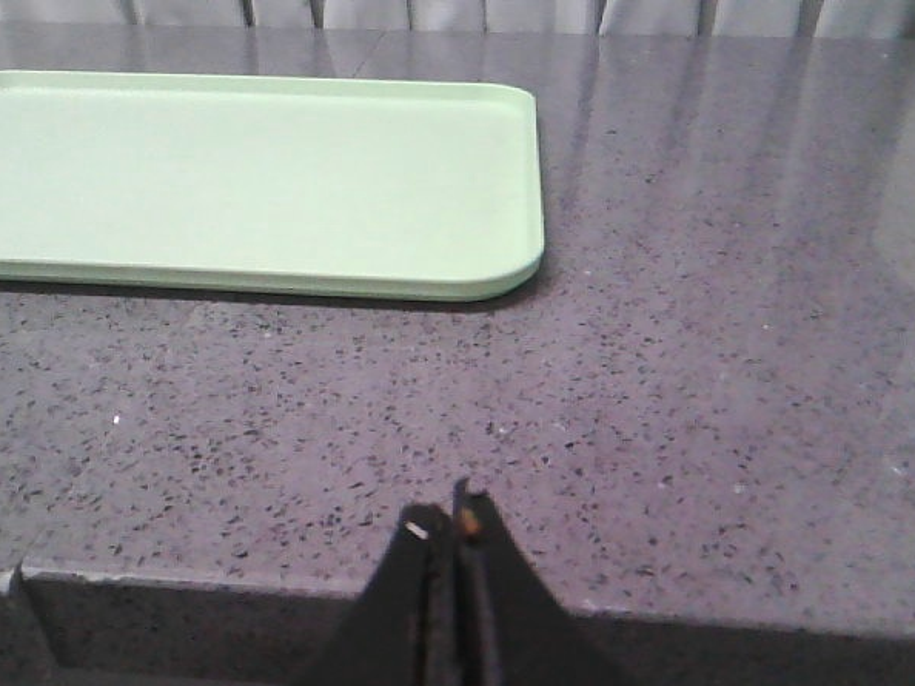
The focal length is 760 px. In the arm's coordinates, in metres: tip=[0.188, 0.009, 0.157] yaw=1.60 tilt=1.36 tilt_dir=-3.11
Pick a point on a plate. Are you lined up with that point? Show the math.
Plate: pixel (242, 176)
Spot straight below the gripper: below the image
Error right in the image ≈ -0.103 m
Error up in the image ≈ 0.290 m
Image right, in the arm's axes = (cos(yaw), sin(yaw)) = (cos(1.60), sin(1.60)) = (-0.029, 1.000)
Image up, in the arm's axes = (-sin(yaw), cos(yaw)) = (-1.000, -0.029)
Move = error right × image right + error up × image up = -0.103 × (-0.029, 1.000) + 0.290 × (-1.000, -0.029) = (-0.287, -0.111) m
Target = tip + move = (0.188, 0.009) + (-0.287, -0.111) = (-0.099, -0.102) m
Length of the move = √((-0.287)² + (-0.111)²) = 0.308 m
Lined up (within 0.02 m)? 0.308 ≥ 0.02, so no
